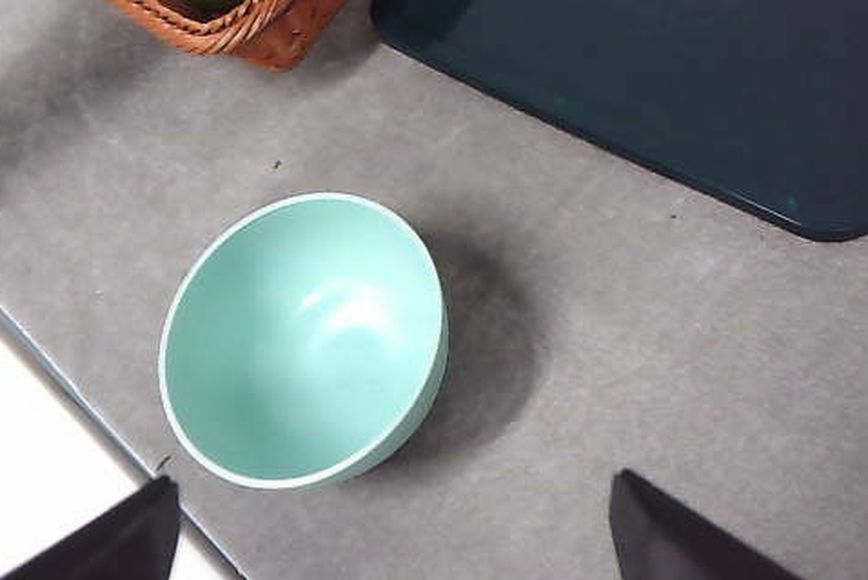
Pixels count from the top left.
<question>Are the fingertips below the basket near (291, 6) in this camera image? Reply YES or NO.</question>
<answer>YES.</answer>
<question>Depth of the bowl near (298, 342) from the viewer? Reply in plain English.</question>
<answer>The range from the camera to the bowl is 374 millimeters.</answer>
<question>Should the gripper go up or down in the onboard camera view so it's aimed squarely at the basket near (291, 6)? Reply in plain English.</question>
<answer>To be aimed dead at the basket, I should move in my camera view up.</answer>
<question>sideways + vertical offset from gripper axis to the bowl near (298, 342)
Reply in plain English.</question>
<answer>To center the bowl near (298, 342) on the tool axis, the gripper moves 44 millimeters to the left and 80 millimeters down.</answer>
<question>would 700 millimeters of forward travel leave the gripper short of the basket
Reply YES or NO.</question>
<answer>NO</answer>
